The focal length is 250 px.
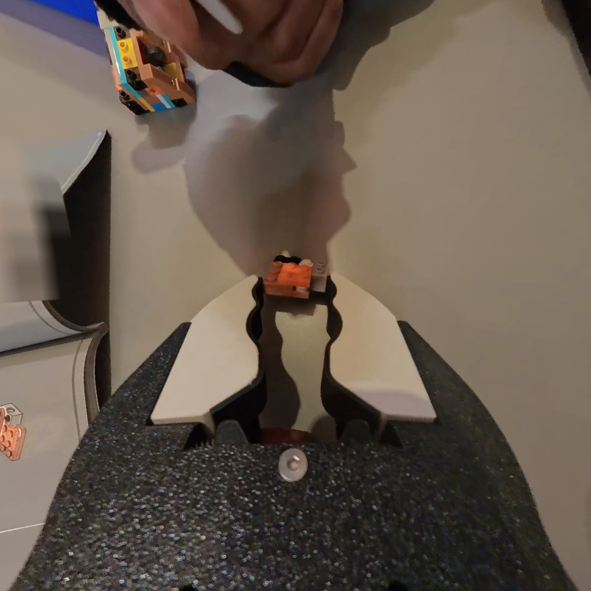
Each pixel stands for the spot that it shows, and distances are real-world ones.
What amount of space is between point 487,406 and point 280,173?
18.5 centimetres

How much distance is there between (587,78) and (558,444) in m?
0.236

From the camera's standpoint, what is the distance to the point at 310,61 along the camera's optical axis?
130mm

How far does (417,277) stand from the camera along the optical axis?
0.147m

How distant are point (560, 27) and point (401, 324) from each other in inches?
10.73

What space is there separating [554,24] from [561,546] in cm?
32.7

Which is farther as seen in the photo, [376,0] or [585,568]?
[376,0]

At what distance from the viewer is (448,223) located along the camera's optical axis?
153 millimetres

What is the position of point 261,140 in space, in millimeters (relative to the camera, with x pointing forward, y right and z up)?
(181, -25, 113)

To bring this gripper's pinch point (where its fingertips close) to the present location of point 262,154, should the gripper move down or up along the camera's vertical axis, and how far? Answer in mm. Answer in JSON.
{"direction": "up", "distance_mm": 92}

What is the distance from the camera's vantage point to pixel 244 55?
113mm

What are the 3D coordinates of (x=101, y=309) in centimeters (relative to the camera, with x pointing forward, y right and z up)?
(15.9, -12.5, -0.9)

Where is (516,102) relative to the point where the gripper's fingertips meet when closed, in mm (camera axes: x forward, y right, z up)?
(25, 152, 122)

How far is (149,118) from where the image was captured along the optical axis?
195 mm

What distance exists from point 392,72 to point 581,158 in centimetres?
13.7

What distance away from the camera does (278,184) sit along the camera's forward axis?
0.560 feet

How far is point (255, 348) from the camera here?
82mm

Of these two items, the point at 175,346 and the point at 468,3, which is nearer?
the point at 175,346

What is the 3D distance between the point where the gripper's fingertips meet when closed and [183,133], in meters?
0.149

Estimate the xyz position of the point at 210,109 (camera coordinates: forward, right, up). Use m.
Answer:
(0.192, -0.066, 0.144)

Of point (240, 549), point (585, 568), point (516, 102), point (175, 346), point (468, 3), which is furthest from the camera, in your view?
point (468, 3)

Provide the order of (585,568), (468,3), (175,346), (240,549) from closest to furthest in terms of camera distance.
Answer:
(240,549) → (175,346) → (585,568) → (468,3)

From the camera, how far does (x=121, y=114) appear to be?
0.198 m

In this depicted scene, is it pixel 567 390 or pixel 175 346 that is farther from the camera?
pixel 567 390

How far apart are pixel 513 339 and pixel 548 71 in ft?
0.631

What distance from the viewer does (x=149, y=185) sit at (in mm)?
180

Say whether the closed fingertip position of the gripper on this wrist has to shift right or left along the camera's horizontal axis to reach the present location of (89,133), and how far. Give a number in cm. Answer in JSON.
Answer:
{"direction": "left", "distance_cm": 16.3}
